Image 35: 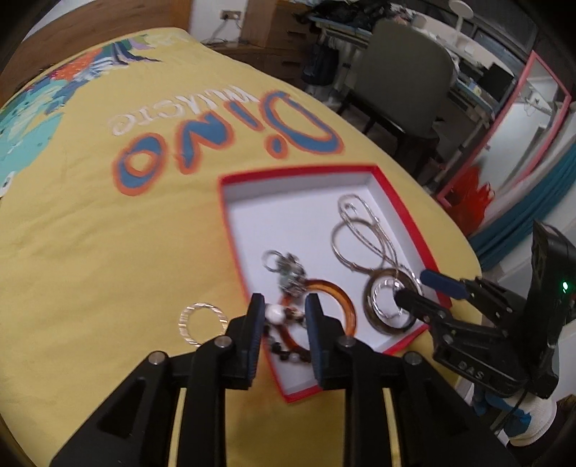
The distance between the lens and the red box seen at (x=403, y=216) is 24 centimeters.
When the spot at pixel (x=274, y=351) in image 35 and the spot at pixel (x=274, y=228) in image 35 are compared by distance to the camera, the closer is the spot at pixel (x=274, y=351) in image 35.
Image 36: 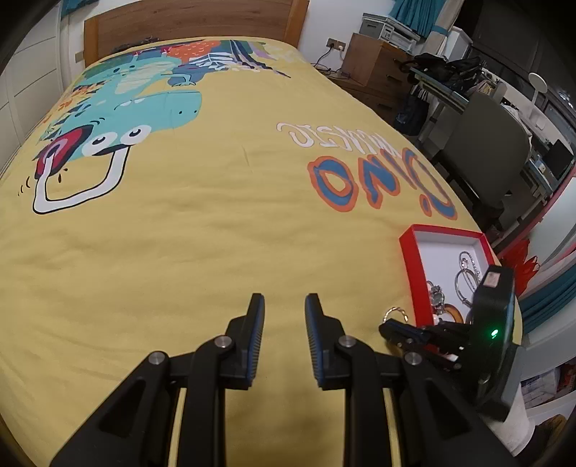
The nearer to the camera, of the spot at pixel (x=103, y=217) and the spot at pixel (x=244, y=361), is the spot at pixel (x=244, y=361).
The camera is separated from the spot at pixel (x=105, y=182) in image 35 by 20 centimeters.
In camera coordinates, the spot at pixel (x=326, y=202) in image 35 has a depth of 26 centimeters.
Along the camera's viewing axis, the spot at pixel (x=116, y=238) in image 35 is 18 centimeters out.
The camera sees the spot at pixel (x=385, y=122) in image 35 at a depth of 76 centimeters.
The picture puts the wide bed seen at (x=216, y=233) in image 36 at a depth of 24 centimeters.
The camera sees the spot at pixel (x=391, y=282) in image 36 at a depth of 25 centimeters.
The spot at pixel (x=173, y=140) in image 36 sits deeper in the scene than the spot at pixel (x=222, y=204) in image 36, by 5 centimeters.
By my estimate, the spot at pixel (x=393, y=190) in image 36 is 35 centimeters from the camera.
